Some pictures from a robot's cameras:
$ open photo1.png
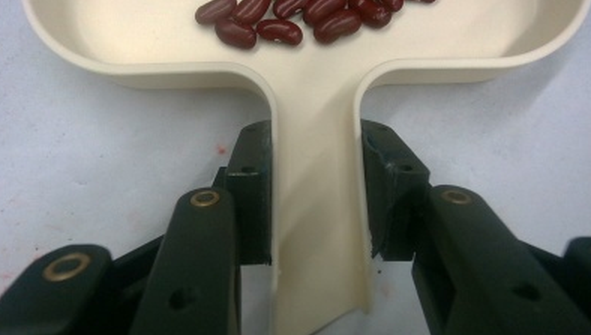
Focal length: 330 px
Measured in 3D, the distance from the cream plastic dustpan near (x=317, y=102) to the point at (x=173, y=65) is 4.4 centimetres.
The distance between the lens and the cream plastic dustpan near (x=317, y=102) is 10.5 centimetres.
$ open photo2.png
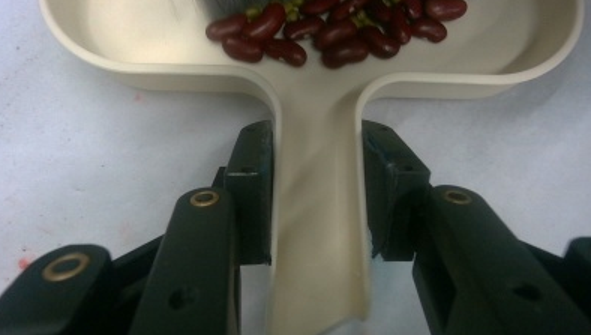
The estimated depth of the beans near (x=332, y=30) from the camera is 10.8 centimetres.
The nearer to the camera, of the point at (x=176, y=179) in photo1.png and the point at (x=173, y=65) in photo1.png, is the point at (x=173, y=65) in photo1.png.
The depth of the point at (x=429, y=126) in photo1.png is 11.2 centimetres.
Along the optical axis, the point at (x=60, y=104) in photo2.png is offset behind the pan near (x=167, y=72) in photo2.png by 2.7 centimetres.
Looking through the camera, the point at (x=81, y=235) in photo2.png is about 10.8 centimetres away.
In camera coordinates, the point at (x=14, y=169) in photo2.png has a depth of 11.2 centimetres.
